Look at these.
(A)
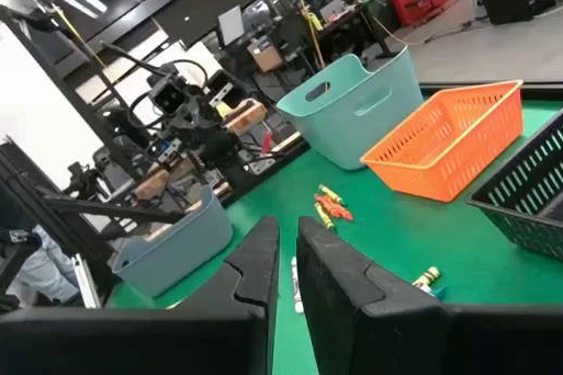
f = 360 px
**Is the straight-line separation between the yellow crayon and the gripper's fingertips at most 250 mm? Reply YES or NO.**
NO

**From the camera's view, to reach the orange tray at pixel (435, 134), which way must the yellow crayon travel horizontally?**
right

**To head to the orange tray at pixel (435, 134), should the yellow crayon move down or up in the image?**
up

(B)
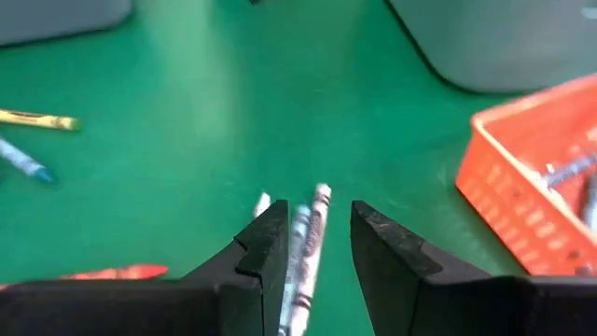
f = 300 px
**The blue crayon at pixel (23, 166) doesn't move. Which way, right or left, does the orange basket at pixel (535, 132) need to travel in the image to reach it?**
left

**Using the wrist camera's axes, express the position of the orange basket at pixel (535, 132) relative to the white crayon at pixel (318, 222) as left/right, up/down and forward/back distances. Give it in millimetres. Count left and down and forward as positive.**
[-150, -56, 26]

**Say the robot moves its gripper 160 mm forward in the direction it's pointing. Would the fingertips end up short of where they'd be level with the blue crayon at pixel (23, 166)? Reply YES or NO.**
NO

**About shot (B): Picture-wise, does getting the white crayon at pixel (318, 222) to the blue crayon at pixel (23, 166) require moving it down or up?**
up

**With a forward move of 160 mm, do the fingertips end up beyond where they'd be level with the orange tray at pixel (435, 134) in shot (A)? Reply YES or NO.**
NO

